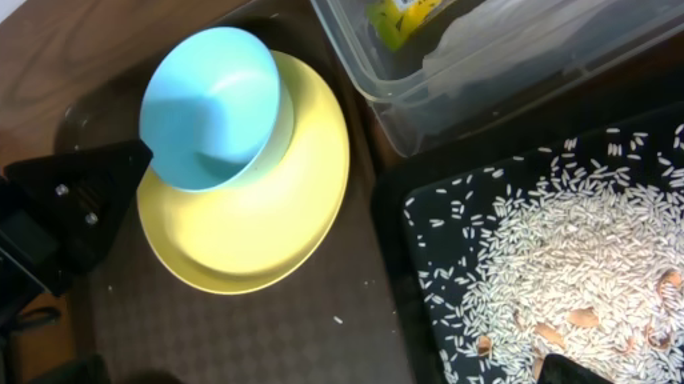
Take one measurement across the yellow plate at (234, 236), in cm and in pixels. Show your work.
Real size ≈ 17.9 cm
Opposite edges: (170, 268), (339, 108)
Apparent size = √((339 - 170)² + (268 - 108)²) = 233 px
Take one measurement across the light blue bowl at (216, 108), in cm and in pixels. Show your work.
Real size ≈ 11.3 cm
Opposite edges: (187, 39), (240, 185)
Apparent size = √((240 - 187)² + (185 - 39)²) = 155 px
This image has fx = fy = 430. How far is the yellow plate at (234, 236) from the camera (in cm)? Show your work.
Distance from the camera = focal length × real size / apparent size = 430 × 17.9 / 233 = 33.0 cm
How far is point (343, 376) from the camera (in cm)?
29.1
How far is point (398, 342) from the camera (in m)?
0.279
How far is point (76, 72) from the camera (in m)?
0.434
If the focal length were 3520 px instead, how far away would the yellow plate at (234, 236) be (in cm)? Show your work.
Distance from the camera = focal length × real size / apparent size = 3520 × 17.9 / 233 = 270.4 cm
